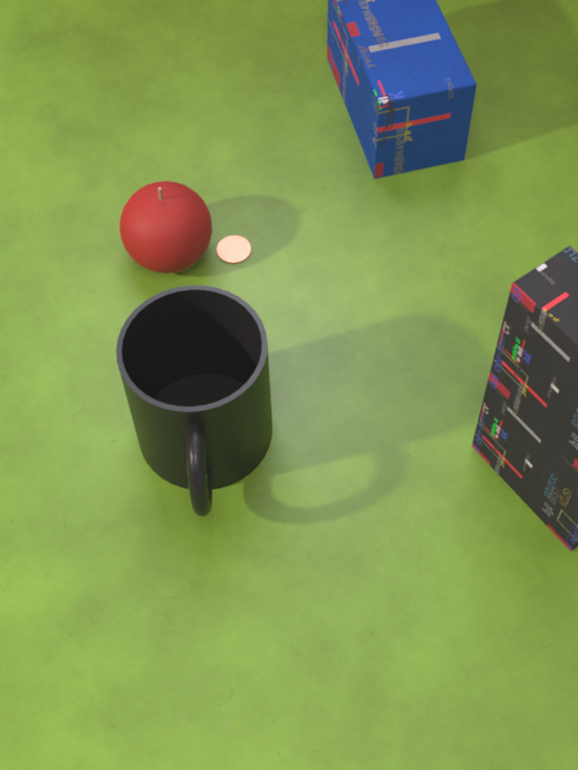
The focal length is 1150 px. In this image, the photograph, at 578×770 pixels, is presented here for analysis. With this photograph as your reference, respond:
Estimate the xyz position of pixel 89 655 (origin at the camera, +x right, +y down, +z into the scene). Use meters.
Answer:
(-0.110, 0.149, 0.635)

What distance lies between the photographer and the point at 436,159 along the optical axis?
811mm

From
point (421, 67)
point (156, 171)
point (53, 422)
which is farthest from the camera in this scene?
point (156, 171)

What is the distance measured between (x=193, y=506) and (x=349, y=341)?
176mm

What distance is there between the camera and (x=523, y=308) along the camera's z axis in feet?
1.84

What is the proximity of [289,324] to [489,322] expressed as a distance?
130 millimetres

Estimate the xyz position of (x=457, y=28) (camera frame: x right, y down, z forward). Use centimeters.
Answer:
(13.0, -27.7, 89.2)

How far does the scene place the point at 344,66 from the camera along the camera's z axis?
0.82 meters

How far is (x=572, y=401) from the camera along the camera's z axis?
569 millimetres

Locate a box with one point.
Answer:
(401, 82)

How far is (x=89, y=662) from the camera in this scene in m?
0.63

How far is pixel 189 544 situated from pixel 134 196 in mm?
231

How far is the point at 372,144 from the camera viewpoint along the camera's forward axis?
2.607 feet

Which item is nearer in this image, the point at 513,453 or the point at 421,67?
the point at 513,453

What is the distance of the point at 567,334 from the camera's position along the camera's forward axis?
1.774ft

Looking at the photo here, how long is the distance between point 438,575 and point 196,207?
0.914ft

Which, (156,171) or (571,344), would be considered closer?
(571,344)

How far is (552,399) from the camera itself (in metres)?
0.58
